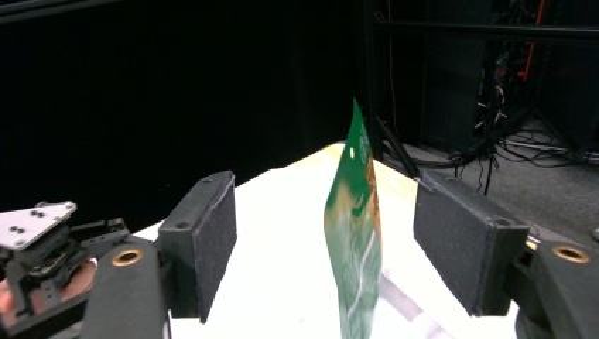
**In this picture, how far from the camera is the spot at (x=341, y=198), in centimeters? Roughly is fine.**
That's 21 cm.

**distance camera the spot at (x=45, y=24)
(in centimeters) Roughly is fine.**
The depth is 87 cm.

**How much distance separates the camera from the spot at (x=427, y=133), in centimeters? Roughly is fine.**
Its depth is about 173 cm.

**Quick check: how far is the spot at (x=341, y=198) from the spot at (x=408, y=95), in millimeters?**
Straight line: 1556 mm.

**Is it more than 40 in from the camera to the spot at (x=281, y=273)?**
Nope

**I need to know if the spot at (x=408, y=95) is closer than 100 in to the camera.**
Yep

